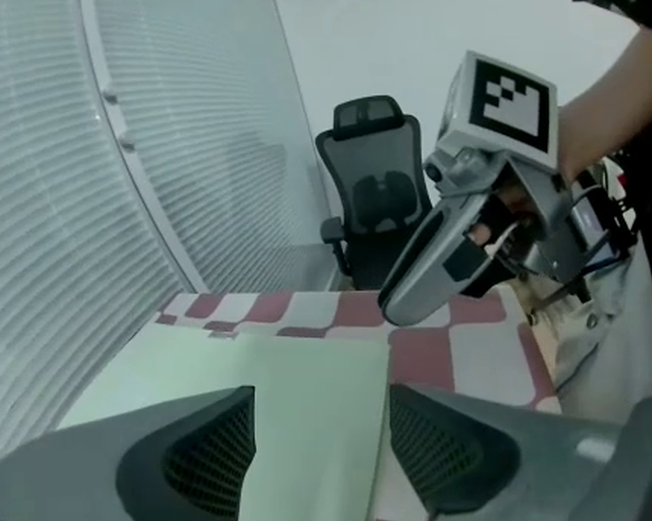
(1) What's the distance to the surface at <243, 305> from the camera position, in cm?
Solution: 35 centimeters.
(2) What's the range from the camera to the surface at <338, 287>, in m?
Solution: 1.51 meters.
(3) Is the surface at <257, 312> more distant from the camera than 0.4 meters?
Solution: No.
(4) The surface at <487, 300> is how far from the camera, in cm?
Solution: 24 centimeters.
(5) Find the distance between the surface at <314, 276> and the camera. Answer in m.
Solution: 1.26 meters.
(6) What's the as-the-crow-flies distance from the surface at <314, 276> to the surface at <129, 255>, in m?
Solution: 0.94 meters.
